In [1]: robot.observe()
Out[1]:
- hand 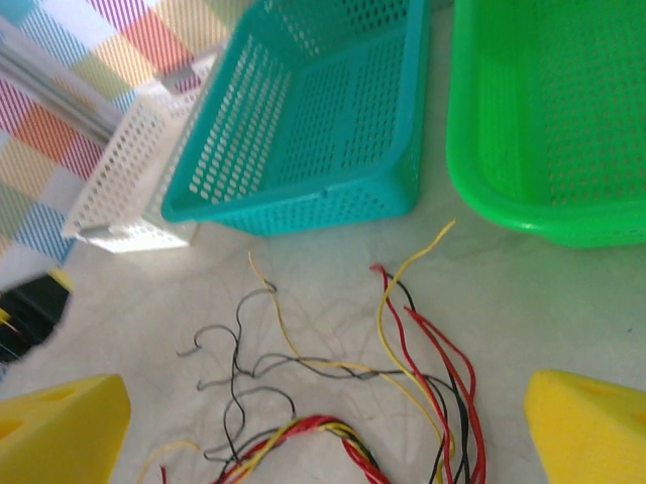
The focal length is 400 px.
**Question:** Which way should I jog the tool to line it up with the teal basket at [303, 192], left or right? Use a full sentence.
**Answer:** Relative to the gripper, the teal basket at [303, 192] is on the left.

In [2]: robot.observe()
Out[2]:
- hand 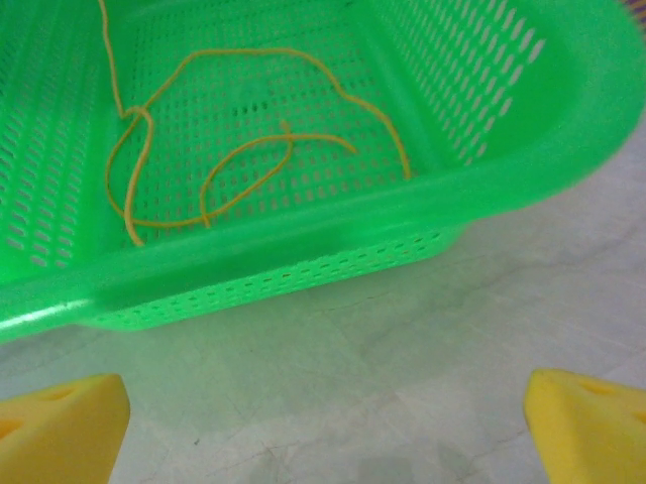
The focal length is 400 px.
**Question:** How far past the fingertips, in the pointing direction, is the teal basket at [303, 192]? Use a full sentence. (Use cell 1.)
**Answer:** Projected onto the approach axis, the distance from the fingertips to the teal basket at [303, 192] comes to 8.1 inches.

